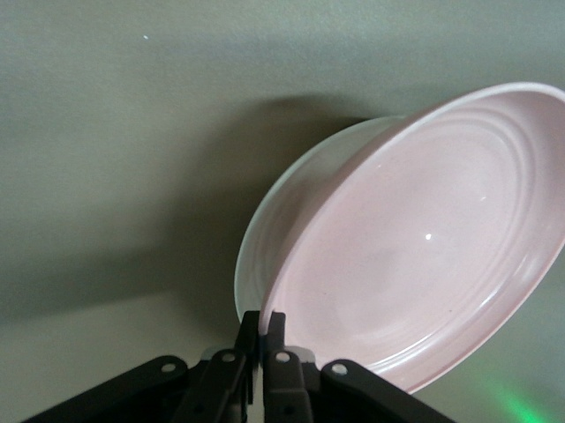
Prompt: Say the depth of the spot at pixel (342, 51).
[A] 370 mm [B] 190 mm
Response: [B]

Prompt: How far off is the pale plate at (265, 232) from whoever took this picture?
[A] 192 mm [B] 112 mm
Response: [A]

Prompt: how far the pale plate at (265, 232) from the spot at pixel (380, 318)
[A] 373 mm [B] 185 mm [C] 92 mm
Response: [C]

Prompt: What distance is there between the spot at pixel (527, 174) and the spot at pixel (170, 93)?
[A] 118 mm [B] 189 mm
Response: [B]

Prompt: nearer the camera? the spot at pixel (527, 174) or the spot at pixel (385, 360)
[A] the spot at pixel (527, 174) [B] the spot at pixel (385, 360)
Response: [A]

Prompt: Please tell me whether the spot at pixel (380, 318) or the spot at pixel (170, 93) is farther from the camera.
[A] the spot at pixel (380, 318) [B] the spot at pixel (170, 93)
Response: [A]

